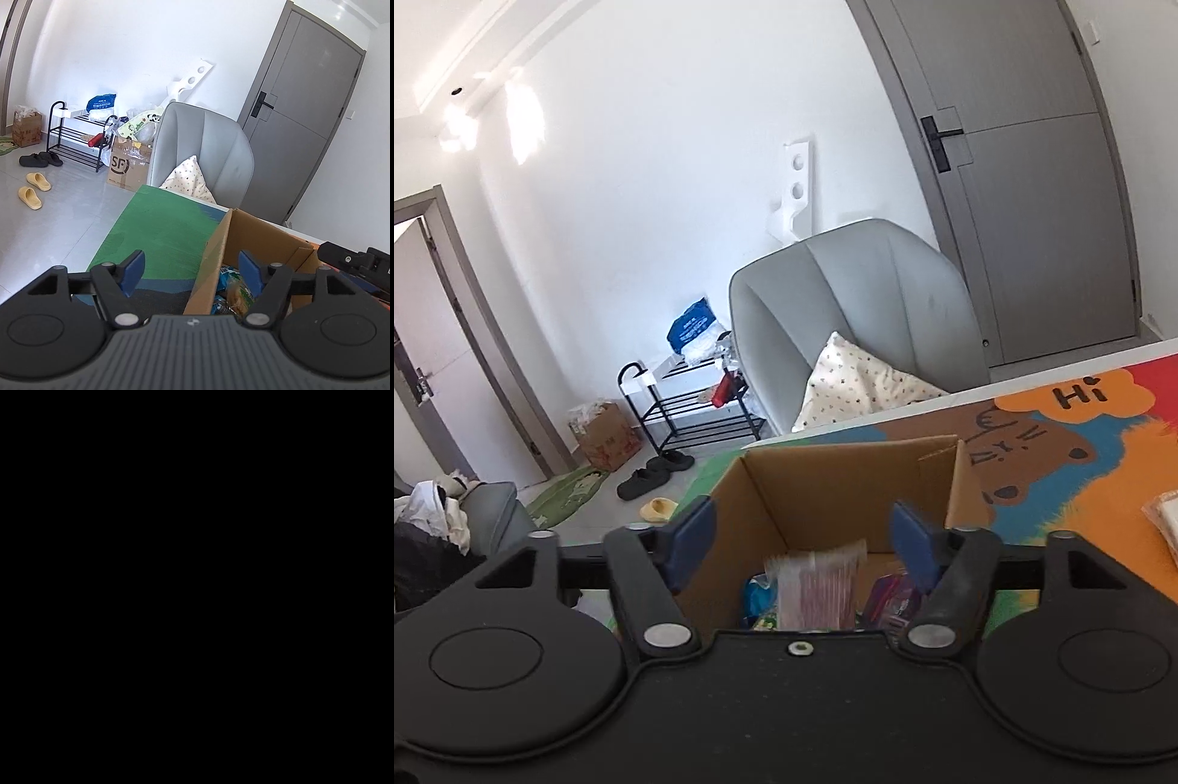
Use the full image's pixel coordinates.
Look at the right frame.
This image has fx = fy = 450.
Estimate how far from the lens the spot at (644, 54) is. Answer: 1.521 metres.
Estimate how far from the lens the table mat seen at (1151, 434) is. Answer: 0.281 metres.
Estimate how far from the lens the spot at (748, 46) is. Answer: 1.437 metres.
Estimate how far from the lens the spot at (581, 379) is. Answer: 2.512 metres.
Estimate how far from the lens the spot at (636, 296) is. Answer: 2.145 metres.
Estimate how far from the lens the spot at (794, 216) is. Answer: 1.643 metres.
